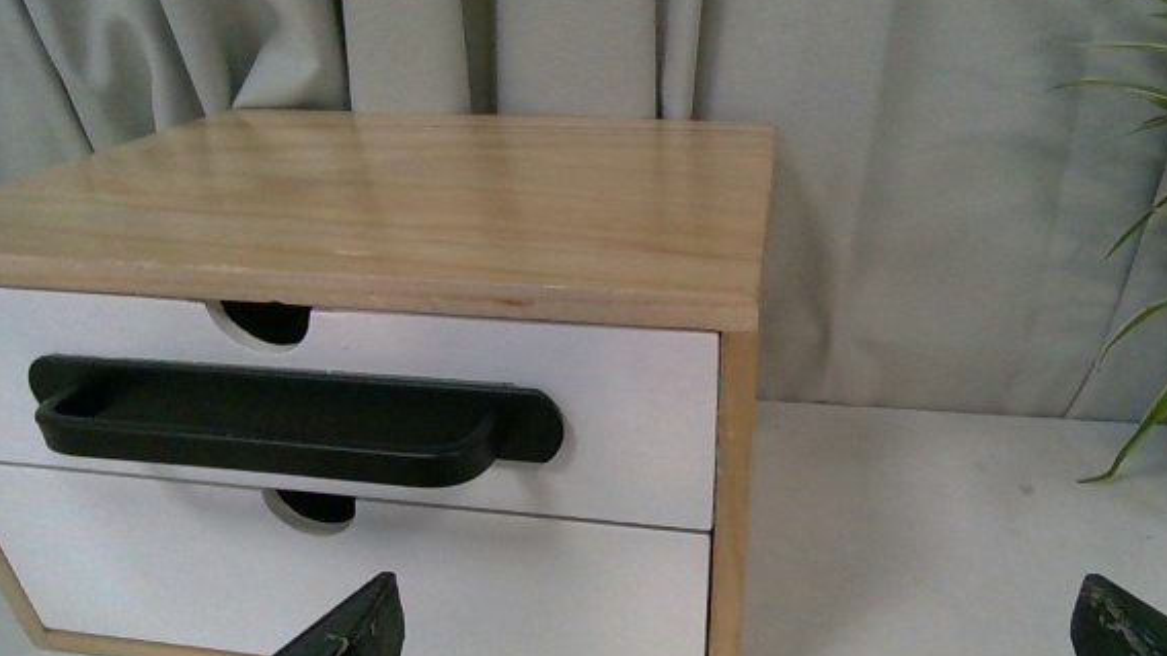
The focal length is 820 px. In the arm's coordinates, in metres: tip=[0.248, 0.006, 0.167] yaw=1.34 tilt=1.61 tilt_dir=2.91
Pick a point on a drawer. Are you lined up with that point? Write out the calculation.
Drawer: at (635, 412)
Going straight down, the gripper lands: below the image
Offset right in the image ~ -0.017 m
Offset up in the image ~ 0.167 m
Image right, in the arm's axes = (cos(yaw), sin(yaw)) = (cos(1.34), sin(1.34)) = (0.229, 0.973)
Image up, in the arm's axes = (-sin(yaw), cos(yaw)) = (-0.973, 0.229)
Move = offset right * image right + offset up * image up = -0.017 * (0.229, 0.973) + 0.167 * (-0.973, 0.229) = (-0.166, 0.022) m
Target = tip + move = (0.248, 0.006) + (-0.166, 0.022) = (0.082, 0.028) m
Length of the move = sqrt((-0.166)**2 + 0.022**2) = 0.167 m
Lined up (within 0.02 m)? 0.167 >= 0.02, so no
